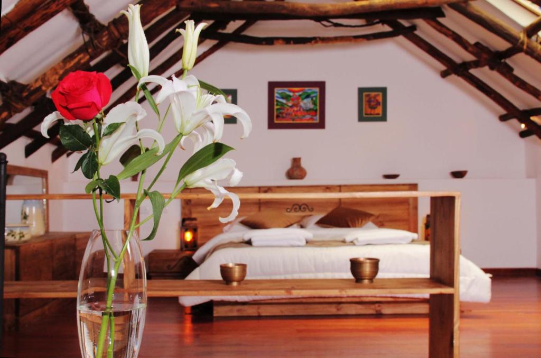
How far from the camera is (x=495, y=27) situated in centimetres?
464

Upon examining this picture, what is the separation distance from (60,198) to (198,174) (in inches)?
49.3

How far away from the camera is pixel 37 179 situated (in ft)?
16.9

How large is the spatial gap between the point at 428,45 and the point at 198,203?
2966 millimetres

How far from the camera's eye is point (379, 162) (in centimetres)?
635

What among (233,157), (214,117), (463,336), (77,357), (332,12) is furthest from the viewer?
(233,157)

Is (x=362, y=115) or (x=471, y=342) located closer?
(x=471, y=342)

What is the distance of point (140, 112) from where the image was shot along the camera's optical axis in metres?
0.86

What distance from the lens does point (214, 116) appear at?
87 cm

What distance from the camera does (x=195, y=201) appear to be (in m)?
6.07

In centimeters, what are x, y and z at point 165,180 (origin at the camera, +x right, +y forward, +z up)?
(-119, 639, -1)

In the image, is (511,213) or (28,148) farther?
(511,213)

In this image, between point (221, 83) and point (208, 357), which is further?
point (221, 83)

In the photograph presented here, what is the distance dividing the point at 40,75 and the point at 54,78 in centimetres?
10

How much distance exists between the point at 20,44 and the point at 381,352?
283cm

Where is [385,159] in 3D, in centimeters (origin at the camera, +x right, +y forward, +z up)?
(129, 635, 22)

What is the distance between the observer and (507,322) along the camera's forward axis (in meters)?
3.90

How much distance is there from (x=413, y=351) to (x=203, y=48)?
13.9 ft

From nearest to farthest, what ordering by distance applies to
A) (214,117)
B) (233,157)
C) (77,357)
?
(214,117)
(77,357)
(233,157)

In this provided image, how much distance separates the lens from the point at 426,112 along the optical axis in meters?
6.38

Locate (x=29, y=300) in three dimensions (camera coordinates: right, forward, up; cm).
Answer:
(-163, 380, -82)

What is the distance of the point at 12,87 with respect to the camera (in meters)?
3.70

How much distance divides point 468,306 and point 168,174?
352 centimetres
